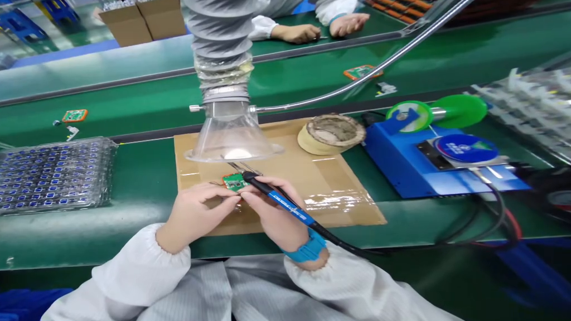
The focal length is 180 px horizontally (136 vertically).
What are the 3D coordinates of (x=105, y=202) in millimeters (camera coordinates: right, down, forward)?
(-377, 138, 284)

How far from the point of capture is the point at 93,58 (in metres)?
0.467

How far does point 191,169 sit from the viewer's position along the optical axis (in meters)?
0.370

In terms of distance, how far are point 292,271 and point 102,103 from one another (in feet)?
2.457

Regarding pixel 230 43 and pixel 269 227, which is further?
pixel 269 227

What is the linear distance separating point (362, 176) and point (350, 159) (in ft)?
0.168

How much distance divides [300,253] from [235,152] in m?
0.204

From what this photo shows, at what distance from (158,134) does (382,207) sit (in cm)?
52.1

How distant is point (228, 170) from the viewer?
1.290 feet

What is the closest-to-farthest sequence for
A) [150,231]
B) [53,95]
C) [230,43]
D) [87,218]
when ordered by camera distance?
[230,43]
[150,231]
[87,218]
[53,95]

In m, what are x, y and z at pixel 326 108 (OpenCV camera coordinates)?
(0.217, -0.404, 1.251)

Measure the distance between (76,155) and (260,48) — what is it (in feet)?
2.695

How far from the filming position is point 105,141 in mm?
316

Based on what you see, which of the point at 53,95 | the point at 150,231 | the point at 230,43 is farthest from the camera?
the point at 53,95

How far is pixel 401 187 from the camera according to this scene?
47.7 cm

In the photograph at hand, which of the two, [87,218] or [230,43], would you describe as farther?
[87,218]

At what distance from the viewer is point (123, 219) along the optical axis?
11.59 inches

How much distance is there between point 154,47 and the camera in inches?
22.28

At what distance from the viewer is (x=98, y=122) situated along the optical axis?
0.377m

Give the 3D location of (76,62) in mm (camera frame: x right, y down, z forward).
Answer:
(-865, -586, 437)

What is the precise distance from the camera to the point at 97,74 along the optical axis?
46.9 cm

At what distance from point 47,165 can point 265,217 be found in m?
0.531

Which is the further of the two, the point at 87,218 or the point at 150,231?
the point at 87,218
